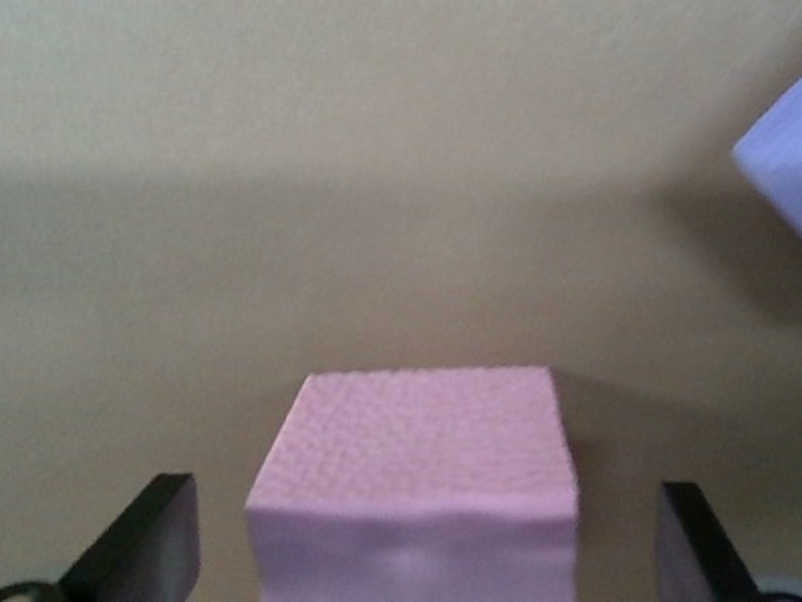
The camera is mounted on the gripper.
**Question:** Estimate how far from the lens the pink block @ (422, 528) is. Roughly is fine. Use a full sentence.
**Answer:** The photo places the pink block @ (422, 528) at a depth of 13 cm.

